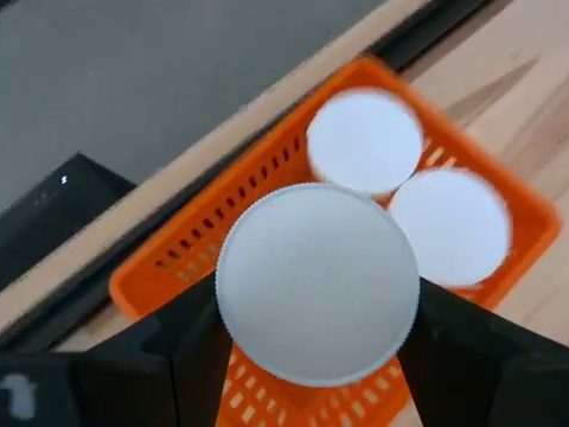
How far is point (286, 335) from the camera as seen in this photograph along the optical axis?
7.7 cm

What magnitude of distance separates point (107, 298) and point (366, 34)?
8.12 inches

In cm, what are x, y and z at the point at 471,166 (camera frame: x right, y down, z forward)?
(7.8, -2.0, 16.1)

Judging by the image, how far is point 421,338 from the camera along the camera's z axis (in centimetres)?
8.0

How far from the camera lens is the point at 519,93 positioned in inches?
8.90

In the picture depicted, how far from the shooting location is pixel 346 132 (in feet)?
0.490

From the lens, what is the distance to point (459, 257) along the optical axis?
0.450 ft

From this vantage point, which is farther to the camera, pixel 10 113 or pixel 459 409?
pixel 10 113

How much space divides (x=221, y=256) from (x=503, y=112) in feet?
0.690

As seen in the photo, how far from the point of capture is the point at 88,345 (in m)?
0.196

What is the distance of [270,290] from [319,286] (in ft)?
0.033

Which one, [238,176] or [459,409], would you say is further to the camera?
[238,176]

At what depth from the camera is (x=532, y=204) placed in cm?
15.2

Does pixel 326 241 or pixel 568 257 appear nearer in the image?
pixel 326 241

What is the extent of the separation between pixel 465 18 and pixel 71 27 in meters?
1.410

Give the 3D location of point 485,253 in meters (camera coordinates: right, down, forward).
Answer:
(0.072, 0.014, 0.138)

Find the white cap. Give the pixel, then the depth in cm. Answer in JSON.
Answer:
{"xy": [319, 285], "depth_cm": 8.0}

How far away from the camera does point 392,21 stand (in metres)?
0.227
